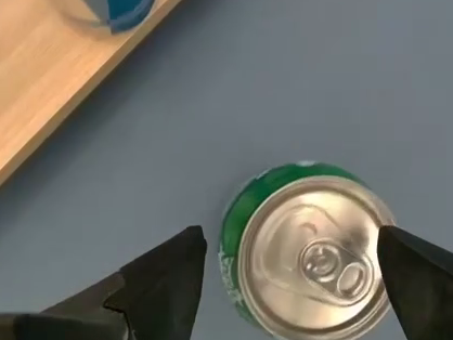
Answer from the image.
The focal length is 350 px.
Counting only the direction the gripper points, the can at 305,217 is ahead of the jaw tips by 7 millimetres.
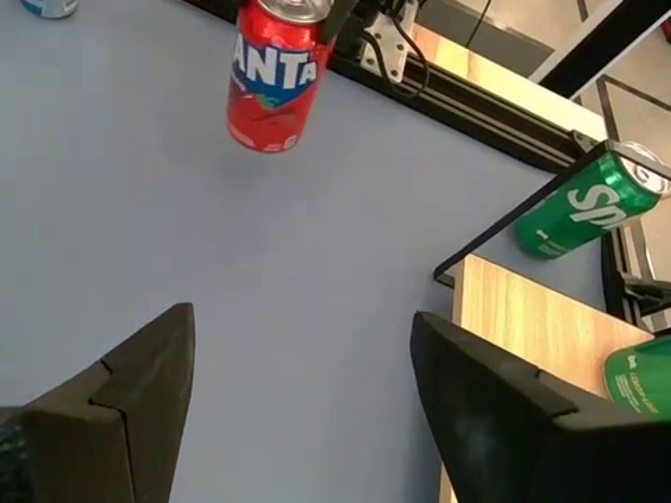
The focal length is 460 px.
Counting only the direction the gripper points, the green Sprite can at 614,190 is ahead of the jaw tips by 279 millimetres.
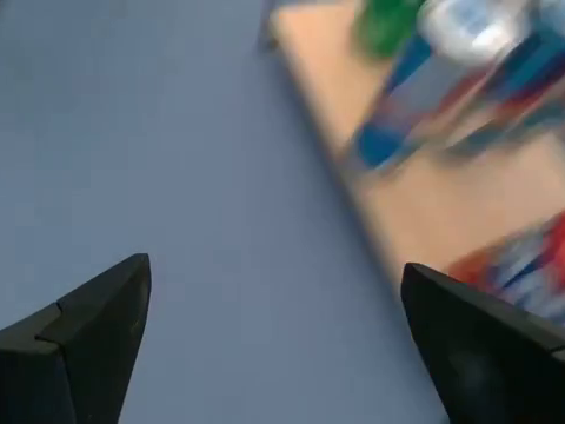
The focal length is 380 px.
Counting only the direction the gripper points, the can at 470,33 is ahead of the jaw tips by 129 millimetres.
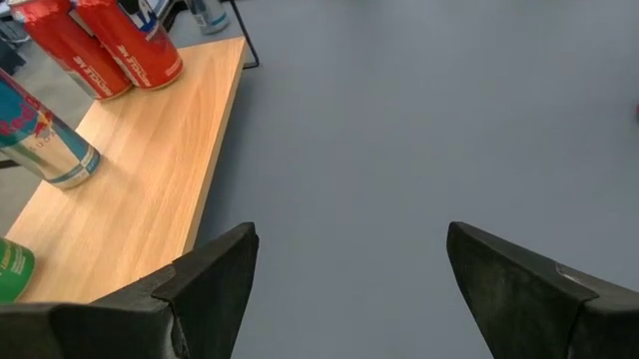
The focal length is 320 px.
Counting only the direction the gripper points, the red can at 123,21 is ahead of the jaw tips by 277 millimetres.
